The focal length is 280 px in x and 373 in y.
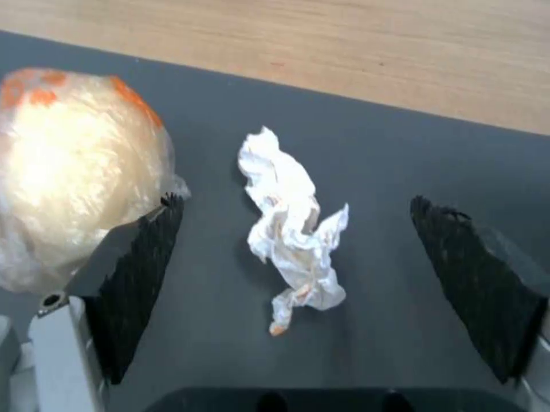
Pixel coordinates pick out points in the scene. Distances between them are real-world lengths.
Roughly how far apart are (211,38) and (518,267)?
0.878 ft

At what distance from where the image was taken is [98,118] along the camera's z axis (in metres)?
0.127

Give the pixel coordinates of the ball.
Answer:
(69, 172)

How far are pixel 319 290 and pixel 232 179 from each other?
0.080 metres

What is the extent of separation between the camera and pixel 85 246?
0.402 feet

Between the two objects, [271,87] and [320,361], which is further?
[271,87]

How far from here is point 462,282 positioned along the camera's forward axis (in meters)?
0.093

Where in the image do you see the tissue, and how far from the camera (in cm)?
(289, 229), 12.9 cm

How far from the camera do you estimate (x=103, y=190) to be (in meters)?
0.124

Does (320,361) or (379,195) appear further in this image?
(379,195)

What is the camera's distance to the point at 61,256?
120 mm

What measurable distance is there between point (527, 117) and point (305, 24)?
0.758 ft

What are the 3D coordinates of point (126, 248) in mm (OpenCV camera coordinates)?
(-45, 9, 83)

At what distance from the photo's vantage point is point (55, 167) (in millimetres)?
117

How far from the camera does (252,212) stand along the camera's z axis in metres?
0.175

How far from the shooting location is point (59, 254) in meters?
0.120

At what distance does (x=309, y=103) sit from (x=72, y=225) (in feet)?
0.579

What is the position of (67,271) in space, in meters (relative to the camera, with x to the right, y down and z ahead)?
(-0.093, 0.022, 0.123)

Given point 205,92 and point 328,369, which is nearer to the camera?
point 328,369
